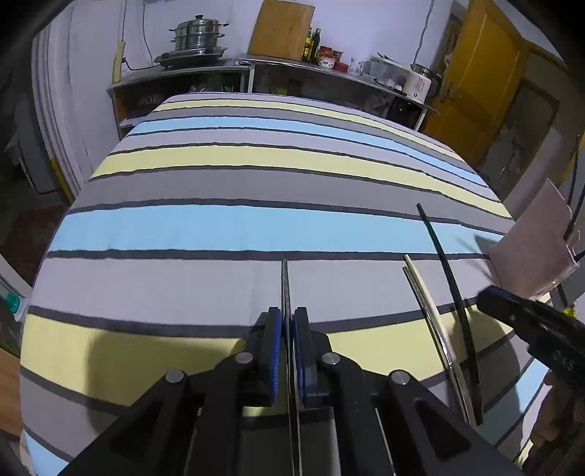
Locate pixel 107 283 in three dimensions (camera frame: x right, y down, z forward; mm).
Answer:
(-123, 19, 114)

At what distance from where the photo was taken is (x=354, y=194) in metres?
0.210

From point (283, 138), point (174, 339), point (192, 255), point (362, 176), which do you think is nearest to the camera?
point (174, 339)

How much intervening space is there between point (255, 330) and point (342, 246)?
3.51 inches

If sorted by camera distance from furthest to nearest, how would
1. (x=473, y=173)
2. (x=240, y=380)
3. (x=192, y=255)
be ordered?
(x=473, y=173) → (x=192, y=255) → (x=240, y=380)

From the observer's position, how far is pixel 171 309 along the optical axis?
0.117 m

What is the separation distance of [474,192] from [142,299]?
0.532 meters

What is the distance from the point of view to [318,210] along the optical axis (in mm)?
186

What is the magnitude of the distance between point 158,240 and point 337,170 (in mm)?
192

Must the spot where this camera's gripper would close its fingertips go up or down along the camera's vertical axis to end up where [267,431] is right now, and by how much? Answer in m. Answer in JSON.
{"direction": "down", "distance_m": 0.056}

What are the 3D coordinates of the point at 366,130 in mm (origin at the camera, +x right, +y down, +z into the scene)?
(139, -224, 344)

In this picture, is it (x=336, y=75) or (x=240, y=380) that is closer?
(x=240, y=380)

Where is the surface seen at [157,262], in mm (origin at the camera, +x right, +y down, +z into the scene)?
(-89, 5, 132)

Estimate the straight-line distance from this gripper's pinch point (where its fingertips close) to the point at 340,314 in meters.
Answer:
0.033

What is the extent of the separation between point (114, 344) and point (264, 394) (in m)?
0.100

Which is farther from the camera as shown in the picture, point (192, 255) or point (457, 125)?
point (457, 125)

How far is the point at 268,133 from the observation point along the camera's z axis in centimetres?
26.3

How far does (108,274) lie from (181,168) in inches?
4.87

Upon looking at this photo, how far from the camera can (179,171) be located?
189 millimetres

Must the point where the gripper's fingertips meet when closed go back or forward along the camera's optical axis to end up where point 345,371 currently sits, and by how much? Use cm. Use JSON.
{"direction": "back", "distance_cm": 6.0}

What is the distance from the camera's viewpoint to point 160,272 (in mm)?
129

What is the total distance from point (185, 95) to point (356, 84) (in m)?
1.276

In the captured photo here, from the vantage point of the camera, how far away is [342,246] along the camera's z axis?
0.168m

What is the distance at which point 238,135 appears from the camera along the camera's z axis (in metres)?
0.247

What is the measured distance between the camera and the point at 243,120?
28.2 cm

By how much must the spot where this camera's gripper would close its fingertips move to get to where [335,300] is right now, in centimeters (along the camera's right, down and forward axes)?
(2.9, -0.6, 1.0)

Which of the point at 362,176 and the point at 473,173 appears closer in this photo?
the point at 362,176
